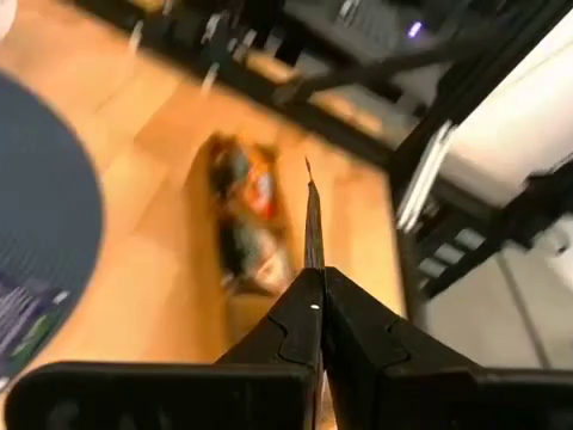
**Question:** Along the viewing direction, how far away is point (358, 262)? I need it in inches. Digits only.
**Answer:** 17.1

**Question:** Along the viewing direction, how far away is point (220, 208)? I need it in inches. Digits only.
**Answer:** 11.7

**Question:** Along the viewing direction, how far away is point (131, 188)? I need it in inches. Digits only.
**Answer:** 13.4

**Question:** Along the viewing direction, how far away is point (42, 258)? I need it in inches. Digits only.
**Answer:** 10.2

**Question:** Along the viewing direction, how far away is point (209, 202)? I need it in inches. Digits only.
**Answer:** 12.0

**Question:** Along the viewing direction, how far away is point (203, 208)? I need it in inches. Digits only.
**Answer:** 12.3

